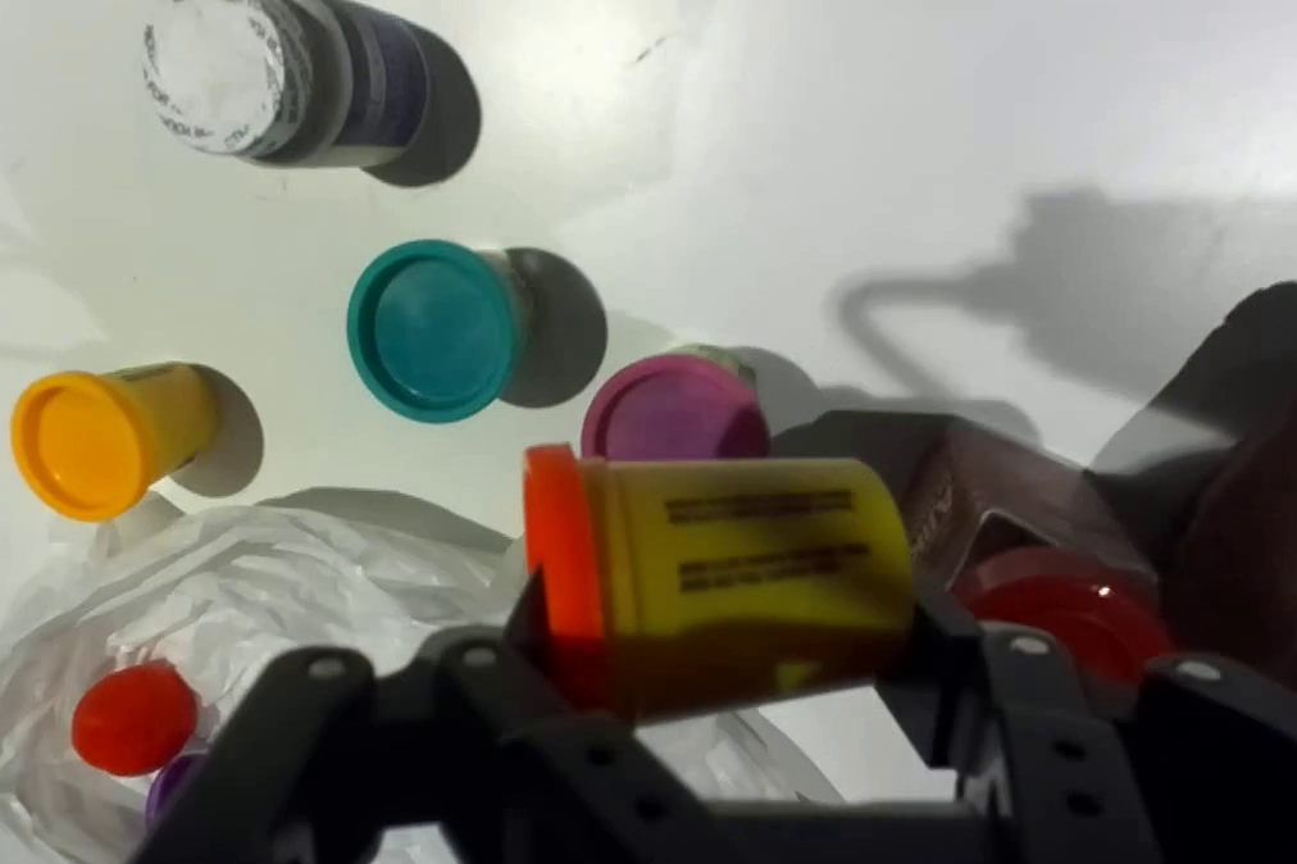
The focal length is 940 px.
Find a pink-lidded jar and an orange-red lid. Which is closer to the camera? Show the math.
Pink-lidded jar: at (674, 407), depth ≈ 25.4 cm
Orange-red lid: at (568, 573), depth ≈ 14.1 cm
Comparison: 14.1 < 25.4
Answer: orange-red lid
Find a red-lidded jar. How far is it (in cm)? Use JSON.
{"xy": [1064, 609], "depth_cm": 18.3}
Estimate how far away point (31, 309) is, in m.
0.365
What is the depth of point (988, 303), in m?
0.269
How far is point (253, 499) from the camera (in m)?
0.363
